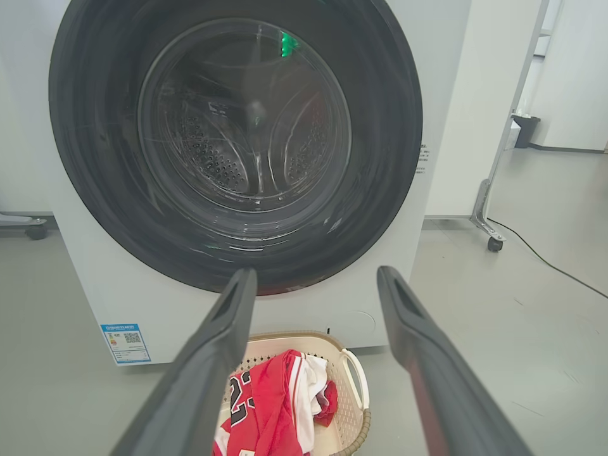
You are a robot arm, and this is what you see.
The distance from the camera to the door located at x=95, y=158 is 37.2 centimetres.
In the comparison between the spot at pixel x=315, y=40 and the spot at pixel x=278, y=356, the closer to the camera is the spot at pixel x=315, y=40.
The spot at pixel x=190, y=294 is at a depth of 51.6 centimetres.
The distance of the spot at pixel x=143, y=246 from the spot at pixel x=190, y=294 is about 12.4 centimetres.
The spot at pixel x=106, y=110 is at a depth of 35.9 centimetres.
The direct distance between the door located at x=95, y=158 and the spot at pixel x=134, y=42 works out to 13.7 centimetres.
